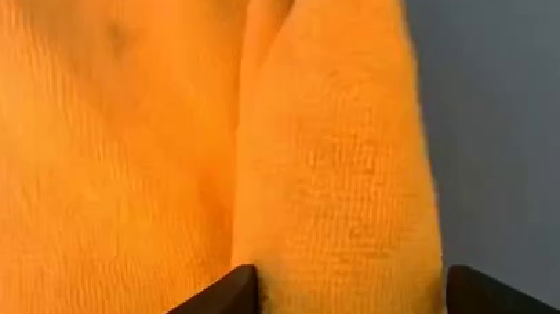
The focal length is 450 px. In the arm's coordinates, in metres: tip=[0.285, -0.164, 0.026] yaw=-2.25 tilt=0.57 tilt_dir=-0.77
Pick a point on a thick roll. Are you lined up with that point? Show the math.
Thick roll: at (341, 234)
Where the gripper would land: (352, 288)
Gap right in the image: about -0.003 m
Gap up in the image: about 0.012 m
Image right, in the arm's axes = (cos(yaw), sin(yaw)) = (cos(-2.25), sin(-2.25)) = (-0.628, -0.778)
Image up, in the arm's axes = (-sin(yaw), cos(yaw)) = (0.778, -0.628)
Move = gap right * image right + gap up * image up = -0.003 * (-0.628, -0.778) + 0.012 * (0.778, -0.628) = (0.011, -0.005) m
Target = tip + move = (0.285, -0.164) + (0.011, -0.005) = (0.296, -0.169) m
Distance to move = sqrt(0.011^2 + (-0.005)^2) = 0.012 m
Lined up (within 0.02 m)? 0.012 < 0.02, so yes
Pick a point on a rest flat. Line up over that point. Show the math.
Rest flat: at (46, 165)
Where the gripper would land: (352, 288)
Gap right in the image: about -0.087 m
Gap up in the image: about 0.036 m
Image right, in the arm's axes = (cos(yaw), sin(yaw)) = (cos(-2.25), sin(-2.25)) = (-0.628, -0.778)
Image up, in the arm's axes = (-sin(yaw), cos(yaw)) = (0.778, -0.628)
Move = gap right * image right + gap up * image up = -0.087 * (-0.628, -0.778) + 0.036 * (0.778, -0.628) = (0.083, 0.045) m
Target = tip + move = (0.285, -0.164) + (0.083, 0.045) = (0.368, -0.119) m
Distance to move = sqrt(0.083^2 + 0.045^2) = 0.094 m
Lined up to begin with (within 0.02 m)? 0.094 >= 0.02, so no
